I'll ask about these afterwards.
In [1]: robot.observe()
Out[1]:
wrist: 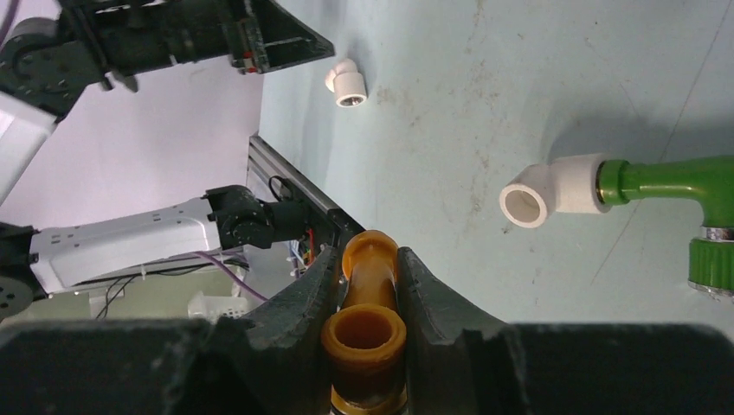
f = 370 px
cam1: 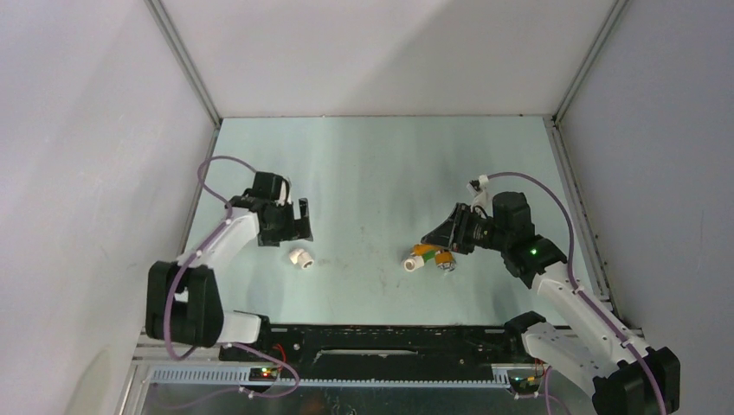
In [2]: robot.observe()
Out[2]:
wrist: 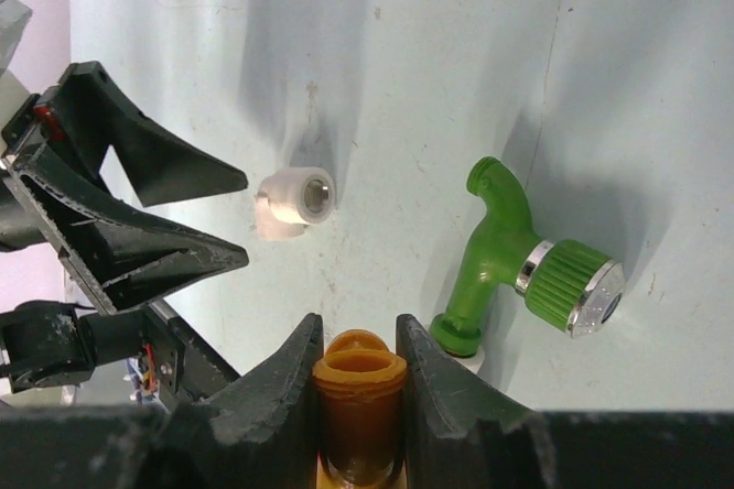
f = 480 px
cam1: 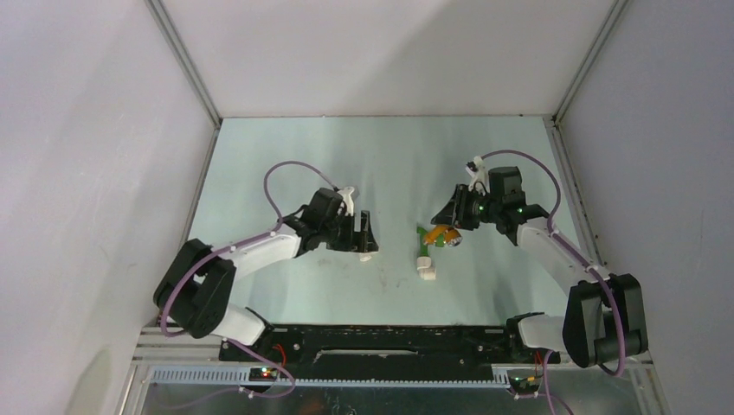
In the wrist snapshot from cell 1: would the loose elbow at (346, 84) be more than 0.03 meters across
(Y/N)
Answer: Y.
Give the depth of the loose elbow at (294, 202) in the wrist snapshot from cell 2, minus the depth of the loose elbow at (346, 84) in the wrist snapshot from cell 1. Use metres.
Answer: -0.139 meters.
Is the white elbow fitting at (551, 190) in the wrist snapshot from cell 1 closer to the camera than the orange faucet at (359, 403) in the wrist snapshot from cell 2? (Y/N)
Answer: N.
